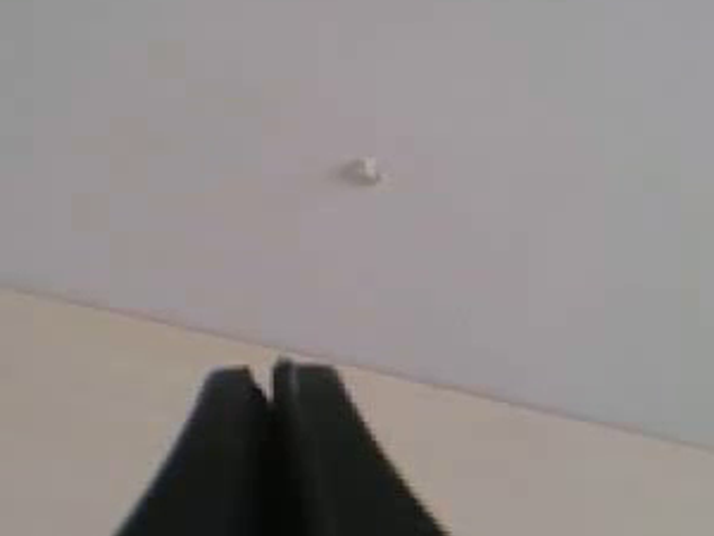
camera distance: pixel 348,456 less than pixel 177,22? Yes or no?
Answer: yes
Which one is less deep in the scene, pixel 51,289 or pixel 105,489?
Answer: pixel 105,489
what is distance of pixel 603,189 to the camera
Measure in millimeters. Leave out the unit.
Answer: 690
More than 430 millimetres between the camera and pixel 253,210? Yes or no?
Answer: yes
